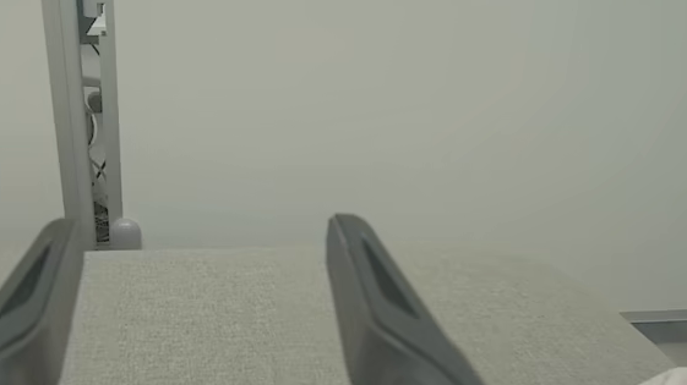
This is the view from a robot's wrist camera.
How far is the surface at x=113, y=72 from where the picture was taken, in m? Maybe 0.638 meters.
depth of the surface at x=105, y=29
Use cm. That's 61.6 centimeters.
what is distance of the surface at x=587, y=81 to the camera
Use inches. It's 31.2 inches away.
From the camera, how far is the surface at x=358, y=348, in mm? 89 millimeters, roughly.
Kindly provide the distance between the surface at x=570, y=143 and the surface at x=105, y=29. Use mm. That's roughly 574 millimeters.
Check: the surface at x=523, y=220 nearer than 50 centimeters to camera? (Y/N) N
